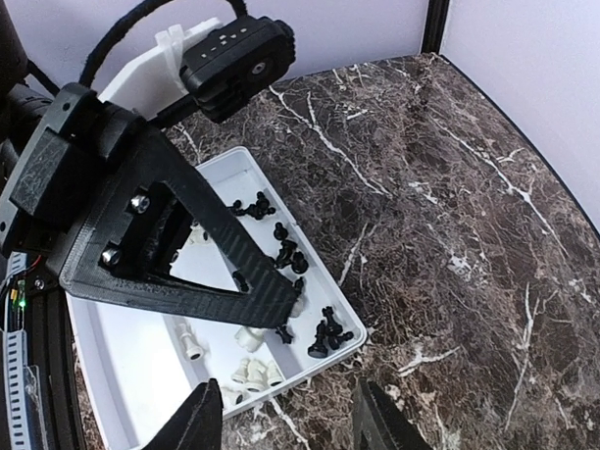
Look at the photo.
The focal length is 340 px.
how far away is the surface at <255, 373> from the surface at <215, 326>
6.5 cm

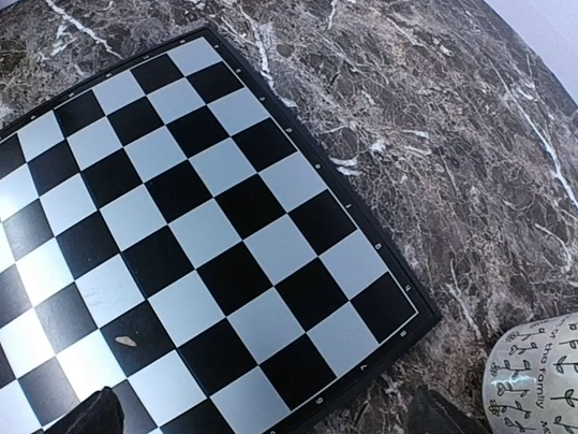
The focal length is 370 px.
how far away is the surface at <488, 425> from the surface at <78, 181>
32.3 cm

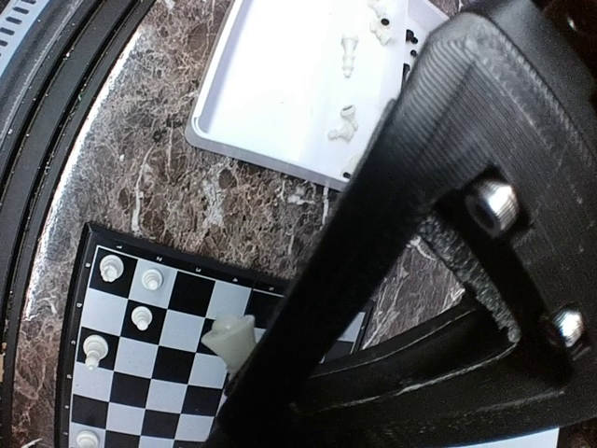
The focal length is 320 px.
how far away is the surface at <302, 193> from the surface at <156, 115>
14.6 cm

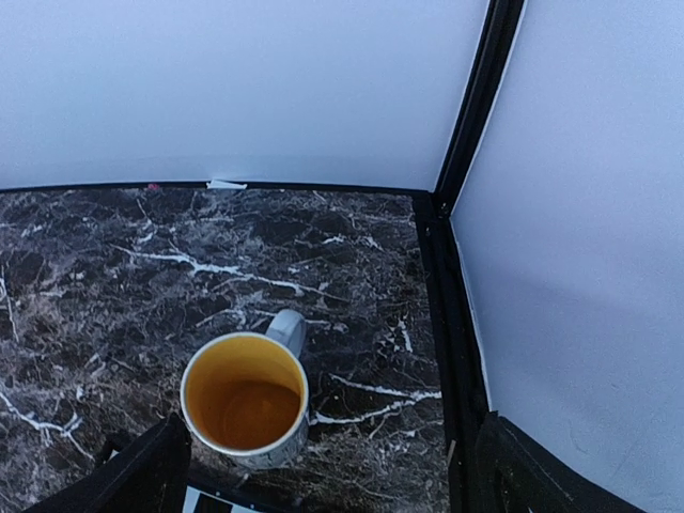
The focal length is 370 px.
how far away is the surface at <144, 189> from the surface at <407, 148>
40.5 cm

